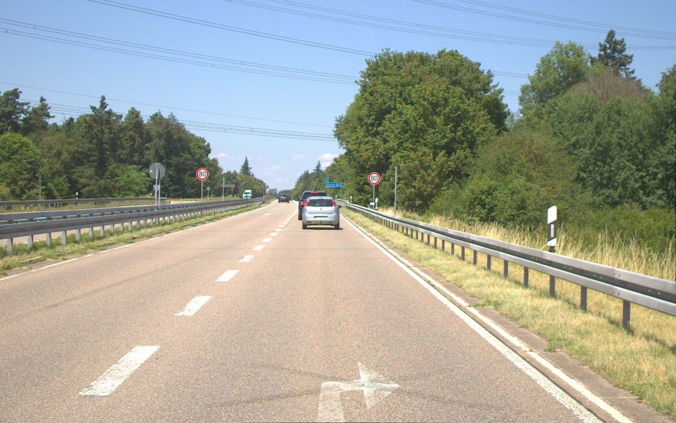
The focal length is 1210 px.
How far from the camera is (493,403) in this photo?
9.06 meters

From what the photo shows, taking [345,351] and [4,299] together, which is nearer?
[345,351]

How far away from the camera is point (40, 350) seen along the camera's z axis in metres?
11.7

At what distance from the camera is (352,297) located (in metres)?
18.1

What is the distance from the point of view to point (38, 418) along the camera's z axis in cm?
820

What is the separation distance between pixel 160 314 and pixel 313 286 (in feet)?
16.2

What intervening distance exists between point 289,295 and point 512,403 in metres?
9.62

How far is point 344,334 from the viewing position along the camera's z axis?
524 inches

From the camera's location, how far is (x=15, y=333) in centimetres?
1319

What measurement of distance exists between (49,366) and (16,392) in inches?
54.9

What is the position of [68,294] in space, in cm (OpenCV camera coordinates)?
(-404, 131, 1822)

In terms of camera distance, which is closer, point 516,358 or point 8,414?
point 8,414

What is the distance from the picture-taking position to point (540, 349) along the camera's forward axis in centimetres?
1220

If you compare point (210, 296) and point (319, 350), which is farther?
point (210, 296)

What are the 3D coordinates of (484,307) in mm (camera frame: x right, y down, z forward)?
(2030, 1361, 16437)

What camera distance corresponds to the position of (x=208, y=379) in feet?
33.0

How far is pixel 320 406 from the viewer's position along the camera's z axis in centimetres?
889

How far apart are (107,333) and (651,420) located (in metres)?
6.72

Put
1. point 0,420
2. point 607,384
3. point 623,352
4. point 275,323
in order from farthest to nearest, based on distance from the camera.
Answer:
point 275,323 > point 623,352 > point 607,384 > point 0,420

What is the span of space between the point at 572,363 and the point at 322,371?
237 cm

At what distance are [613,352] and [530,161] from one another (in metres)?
37.0

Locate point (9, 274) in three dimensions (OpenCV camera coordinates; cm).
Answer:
(-594, 122, 2199)

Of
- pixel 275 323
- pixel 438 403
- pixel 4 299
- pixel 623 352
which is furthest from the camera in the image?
pixel 4 299
